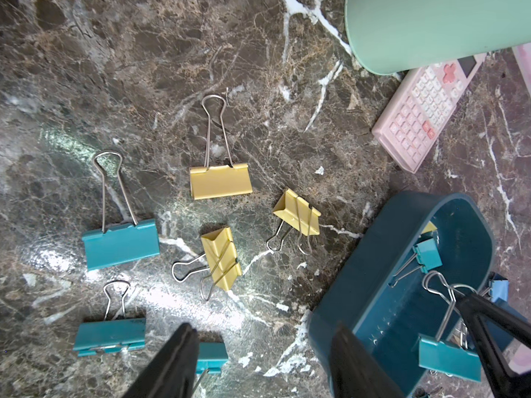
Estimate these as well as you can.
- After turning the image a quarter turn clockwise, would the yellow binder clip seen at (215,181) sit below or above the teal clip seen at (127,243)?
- below
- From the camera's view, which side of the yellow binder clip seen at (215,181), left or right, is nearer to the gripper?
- right
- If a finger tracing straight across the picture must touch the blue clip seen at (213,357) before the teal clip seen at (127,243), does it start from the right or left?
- right
